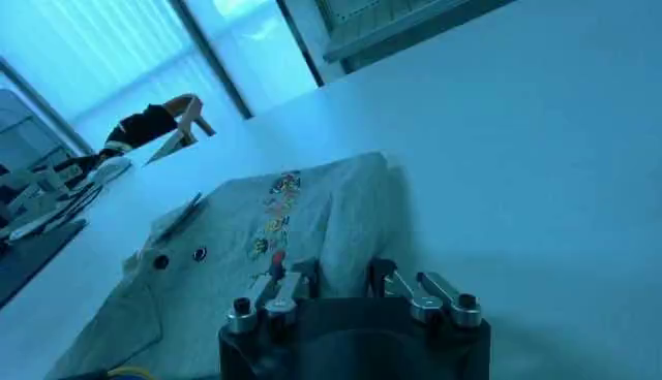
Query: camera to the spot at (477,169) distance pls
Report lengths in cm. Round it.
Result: Approx. 25 cm
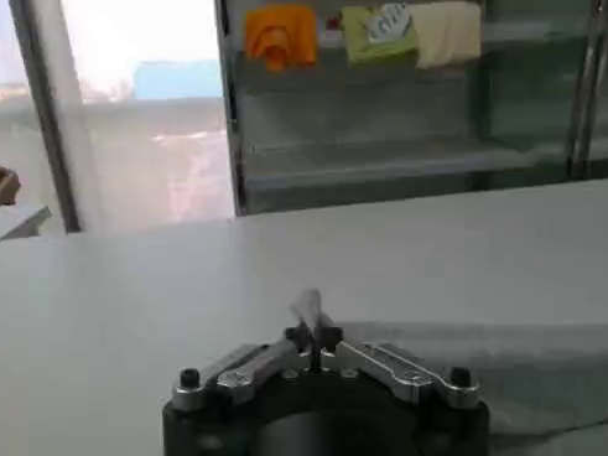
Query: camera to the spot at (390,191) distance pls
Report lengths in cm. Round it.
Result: Approx. 161 cm
